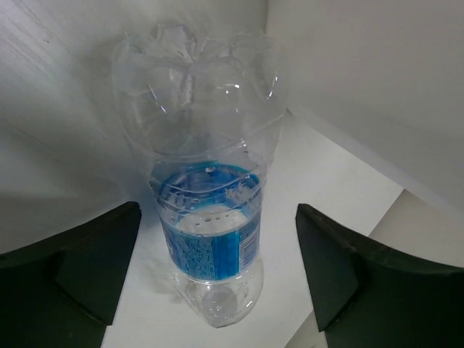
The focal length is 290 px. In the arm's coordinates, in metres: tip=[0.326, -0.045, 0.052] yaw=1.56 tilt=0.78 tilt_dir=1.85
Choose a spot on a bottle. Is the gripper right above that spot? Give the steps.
Bottle: at (210, 225)
Where the gripper would land: (216, 208)
Offset right in the image ≈ -0.012 m
Offset up in the image ≈ 0.004 m
Image right, in the arm's axes = (cos(yaw), sin(yaw)) = (cos(1.56), sin(1.56)) = (0.011, 1.000)
Image up, in the arm's axes = (-sin(yaw), cos(yaw)) = (-1.000, 0.011)
Move = offset right * image right + offset up * image up = -0.012 * (0.011, 1.000) + 0.004 * (-1.000, 0.011) = (-0.004, -0.012) m
Target = tip + move = (0.326, -0.045) + (-0.004, -0.012) = (0.322, -0.057) m
Length of the move = sqrt((-0.004)^2 + (-0.012)^2) = 0.013 m
Lined up (within 0.02 m)? 0.013 < 0.02, so yes
